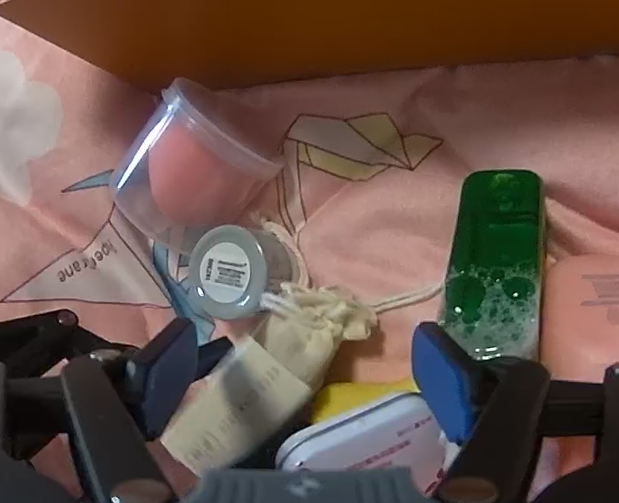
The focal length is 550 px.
Operator: Compute the depth of pixel [63, 352] in camera coordinates. Use metres. Just the number.
Robot: 0.185
Operator: Which is closer: pixel [79, 167], pixel [612, 304]?
Robot: pixel [612, 304]
Operator: How far would I have to move to get from pixel [539, 348] to pixel [79, 167] in a straight line in metres? Just the number.
Robot: 0.222
Operator: How far back from the lens is pixel [567, 274] in metres? Just the number.
Robot: 0.171
Operator: Checking: how far is pixel [433, 465] from my camera right now in metres? Just the number.
Robot: 0.169
Operator: quick check: pixel [539, 348] or pixel [5, 442] closer to cam?
Robot: pixel [5, 442]
